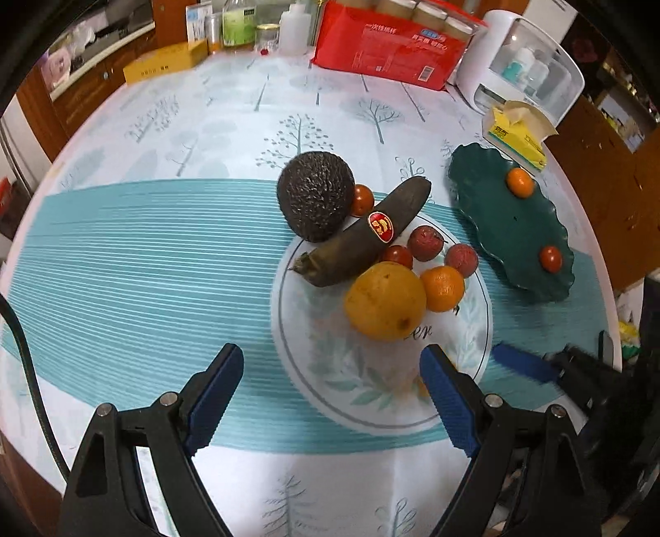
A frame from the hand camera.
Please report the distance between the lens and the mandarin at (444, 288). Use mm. 172 mm
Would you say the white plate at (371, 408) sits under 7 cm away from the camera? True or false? false
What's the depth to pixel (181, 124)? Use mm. 244 mm
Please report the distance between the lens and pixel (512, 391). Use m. 0.183 m
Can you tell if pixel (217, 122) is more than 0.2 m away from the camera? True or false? true
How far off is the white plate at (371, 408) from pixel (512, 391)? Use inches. 6.0 in
